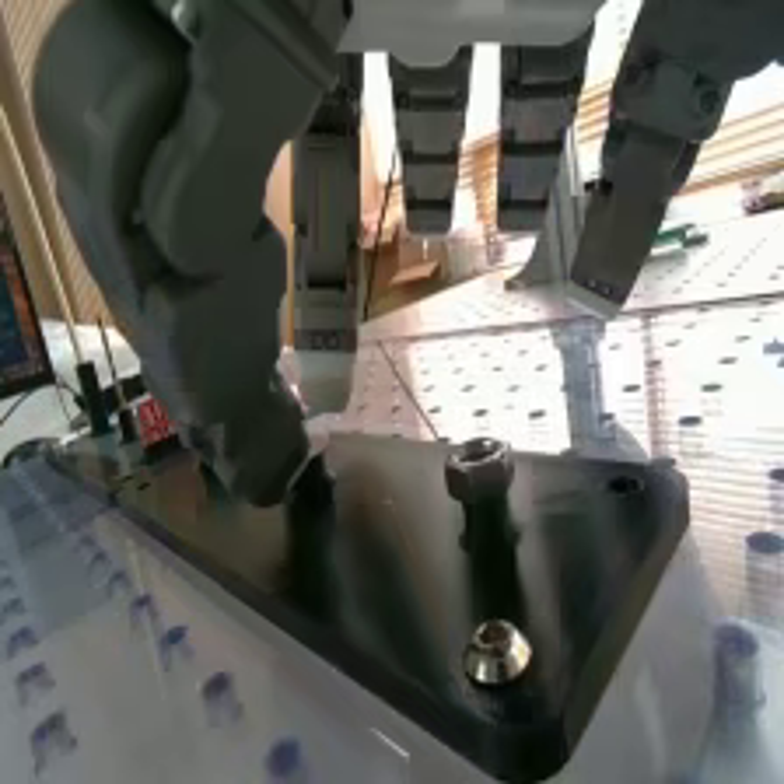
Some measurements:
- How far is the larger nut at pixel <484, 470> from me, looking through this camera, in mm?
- About 90 millimeters from the camera.
